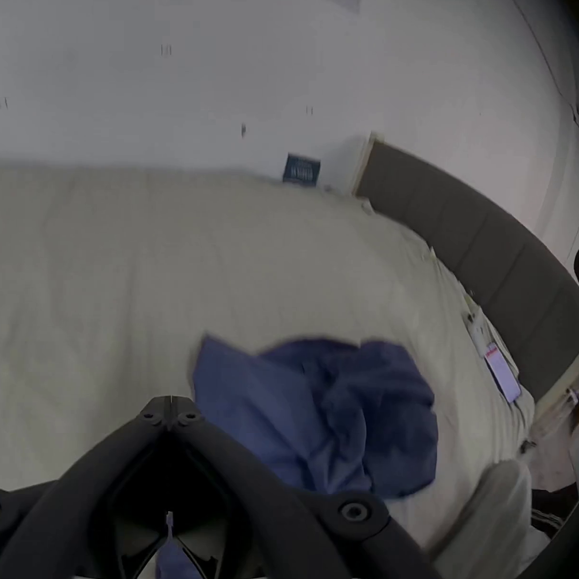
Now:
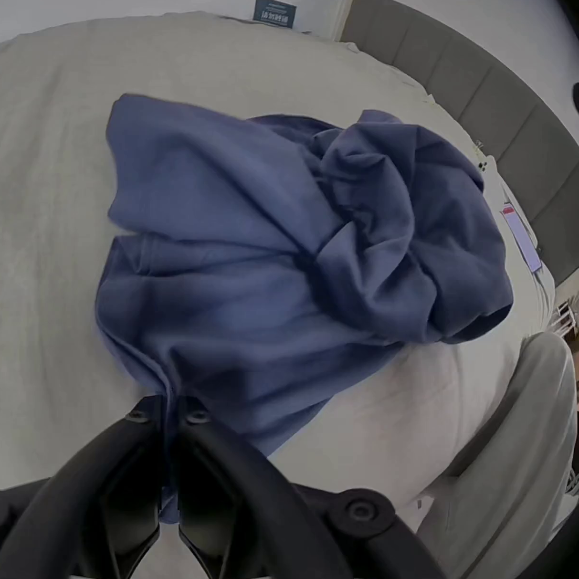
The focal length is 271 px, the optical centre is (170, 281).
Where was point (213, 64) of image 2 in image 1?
[256, 267]
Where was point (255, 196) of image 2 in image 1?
[280, 434]
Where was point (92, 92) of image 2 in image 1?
[167, 300]
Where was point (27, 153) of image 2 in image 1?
[124, 362]
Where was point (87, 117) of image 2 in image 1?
[166, 333]
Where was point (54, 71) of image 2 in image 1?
[130, 256]
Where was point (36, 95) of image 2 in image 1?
[120, 287]
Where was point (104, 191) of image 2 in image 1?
hidden
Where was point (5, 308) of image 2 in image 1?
hidden
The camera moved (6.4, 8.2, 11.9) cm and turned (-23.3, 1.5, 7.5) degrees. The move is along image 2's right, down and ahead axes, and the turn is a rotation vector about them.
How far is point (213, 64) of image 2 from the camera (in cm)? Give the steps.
Match in image 1: (256, 267)
Lens distortion: too large to triangulate
Depth by eye ≈ 30.0 cm
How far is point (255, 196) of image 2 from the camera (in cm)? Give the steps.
Match in image 1: (280, 434)
Lens distortion: too large to triangulate
Depth by eye ≈ 14.3 cm
